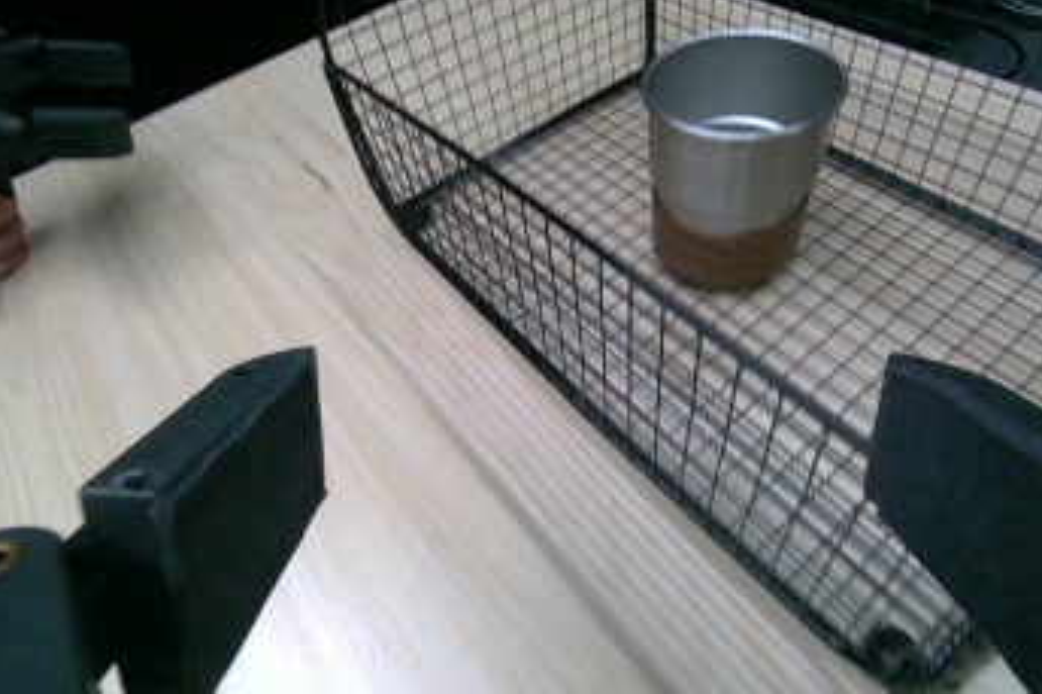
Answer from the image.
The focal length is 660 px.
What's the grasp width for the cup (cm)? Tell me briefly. It measures about 6.6 centimetres.
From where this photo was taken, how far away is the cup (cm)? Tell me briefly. The depth is 29.9 centimetres.
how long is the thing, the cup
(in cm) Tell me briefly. Best guess, 11.1 centimetres.
